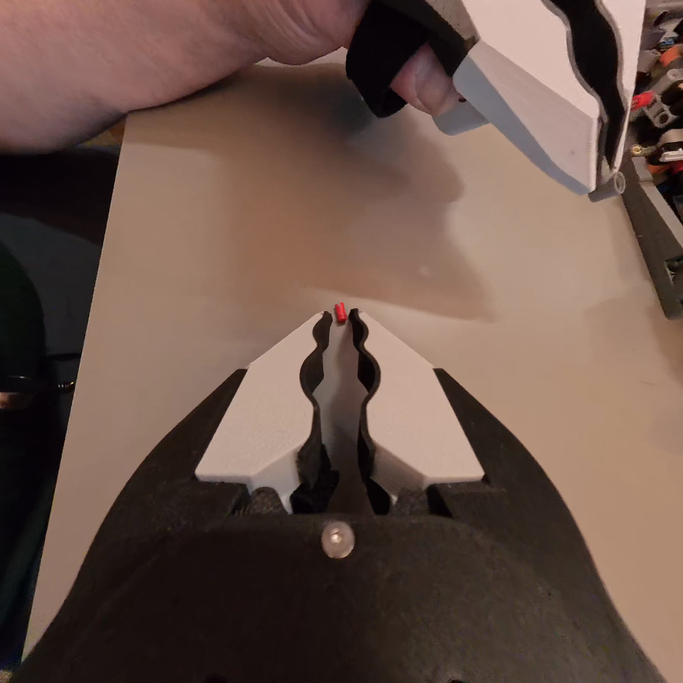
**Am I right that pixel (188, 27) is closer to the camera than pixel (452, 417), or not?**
No.

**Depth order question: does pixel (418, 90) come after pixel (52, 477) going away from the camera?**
No.

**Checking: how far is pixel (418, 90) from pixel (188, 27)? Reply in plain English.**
Approximately 14 cm.

